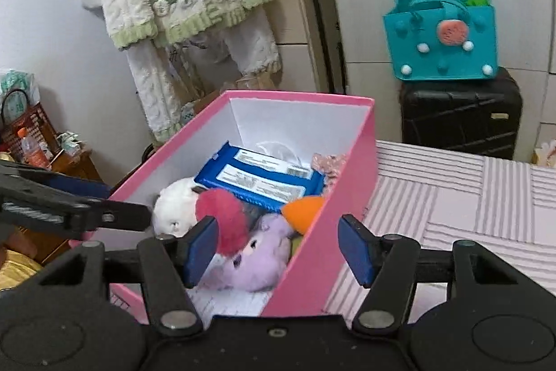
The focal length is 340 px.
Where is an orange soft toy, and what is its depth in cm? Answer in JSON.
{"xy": [299, 213], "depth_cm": 29.8}
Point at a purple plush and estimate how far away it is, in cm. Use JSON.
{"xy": [257, 268], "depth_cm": 28.5}
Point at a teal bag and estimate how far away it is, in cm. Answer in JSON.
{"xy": [439, 37], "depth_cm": 72.7}
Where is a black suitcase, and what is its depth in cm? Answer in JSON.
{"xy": [459, 116], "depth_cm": 79.9}
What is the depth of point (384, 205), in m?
0.374
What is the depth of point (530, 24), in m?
0.742
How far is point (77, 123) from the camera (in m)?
1.324
